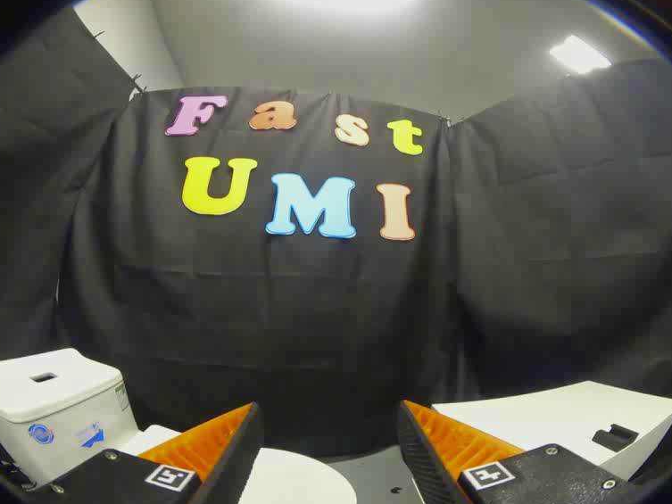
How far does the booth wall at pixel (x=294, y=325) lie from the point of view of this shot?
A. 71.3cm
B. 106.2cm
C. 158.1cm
B
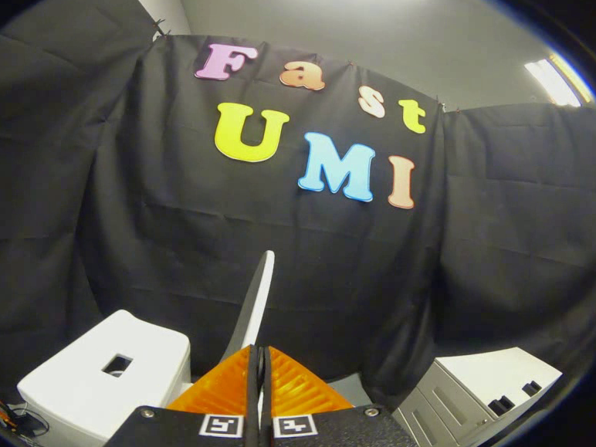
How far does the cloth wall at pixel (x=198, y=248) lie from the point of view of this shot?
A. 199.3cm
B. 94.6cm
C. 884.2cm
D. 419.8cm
B
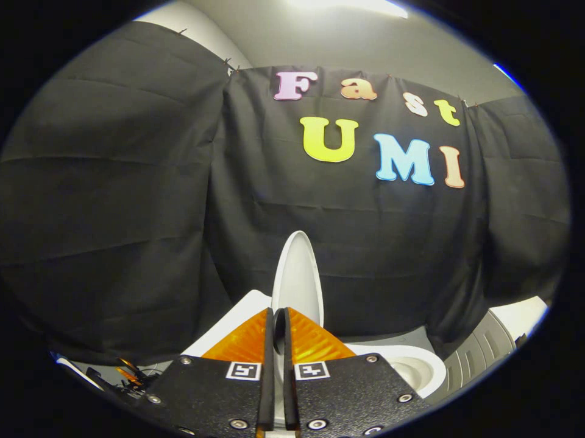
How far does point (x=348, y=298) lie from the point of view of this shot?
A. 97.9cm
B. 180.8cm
A
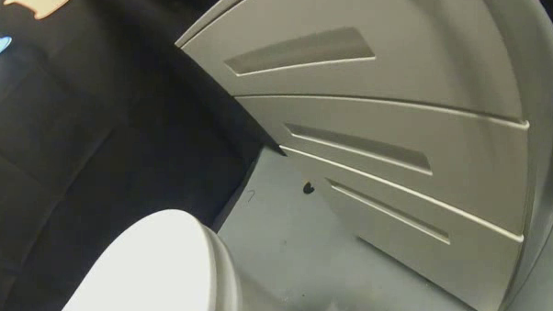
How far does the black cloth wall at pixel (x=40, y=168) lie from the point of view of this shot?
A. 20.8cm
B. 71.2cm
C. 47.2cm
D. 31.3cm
B
